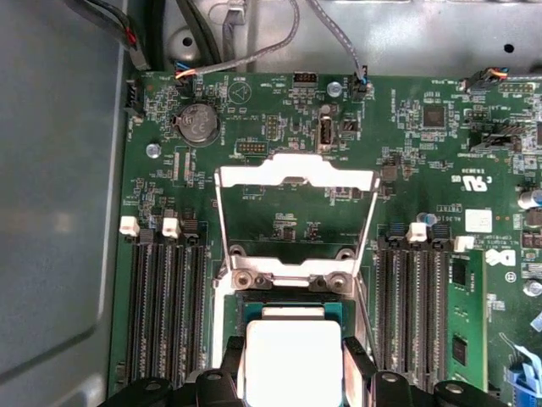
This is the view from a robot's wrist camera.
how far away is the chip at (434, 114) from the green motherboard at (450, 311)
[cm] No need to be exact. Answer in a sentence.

The chip at (434, 114) lies at a distance from the green motherboard at (450, 311) of about 10 centimetres.

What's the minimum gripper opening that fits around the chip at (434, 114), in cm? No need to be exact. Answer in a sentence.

A grasp on the chip at (434, 114) requires a jaw opening of about 1 centimetre.

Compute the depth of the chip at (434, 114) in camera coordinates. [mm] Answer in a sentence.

In this image, the depth of the chip at (434, 114) is roughly 174 millimetres.

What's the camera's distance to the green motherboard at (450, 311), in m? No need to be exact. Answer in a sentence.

Along the camera's viewing axis, the green motherboard at (450, 311) is 0.16 metres out.

